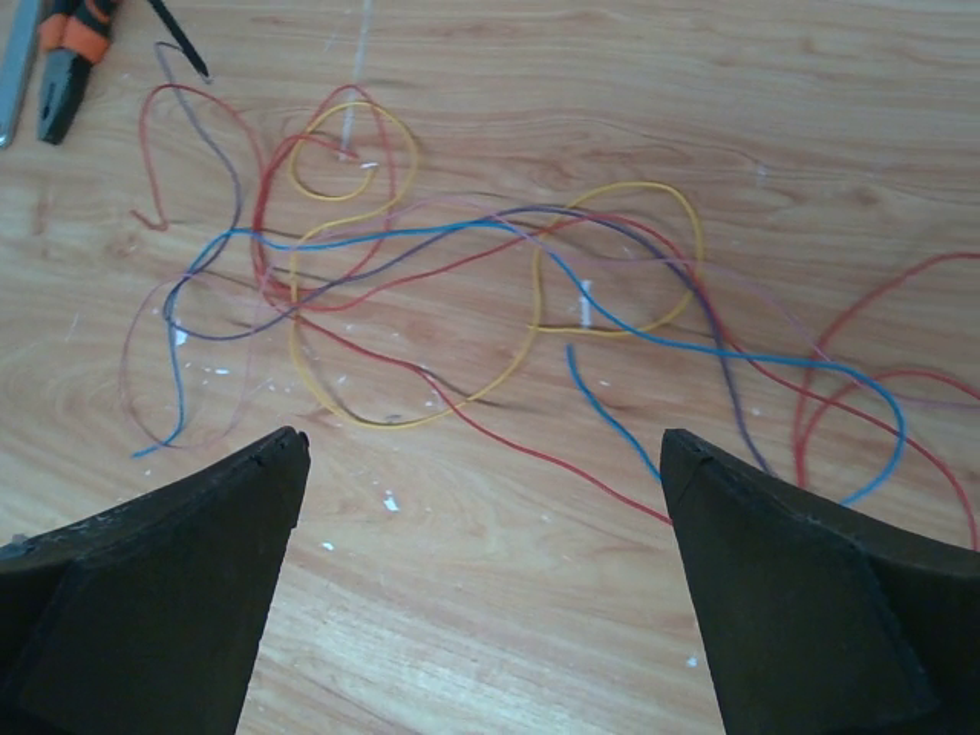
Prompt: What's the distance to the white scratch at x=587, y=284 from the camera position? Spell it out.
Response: Thirty centimetres.

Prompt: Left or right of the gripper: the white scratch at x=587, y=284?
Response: Right.

